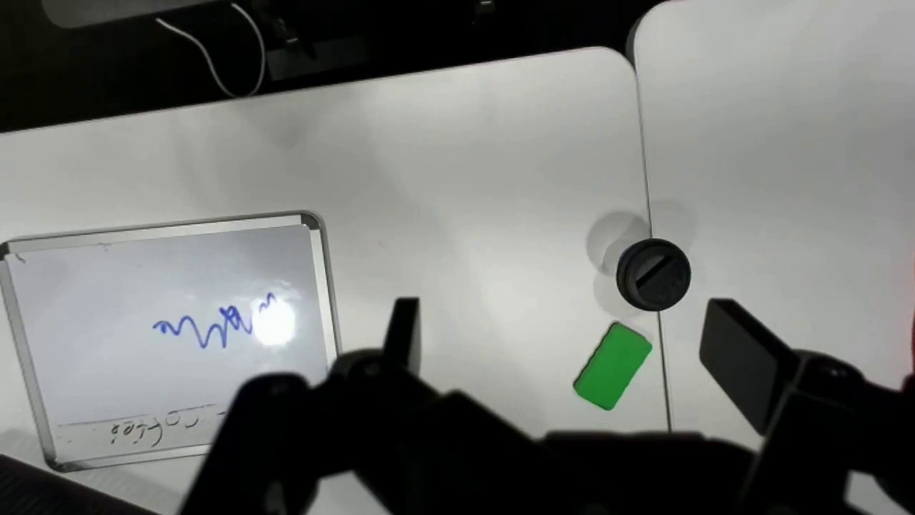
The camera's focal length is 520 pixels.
Query: How wide is the eraser from the gripper's point of view?
(a) 13.9 cm
(b) 6.0 cm
(c) 9.1 cm
Result: (b)
Query: How long do you think the eraser is?
(a) 10.5 cm
(b) 5.2 cm
Result: (a)
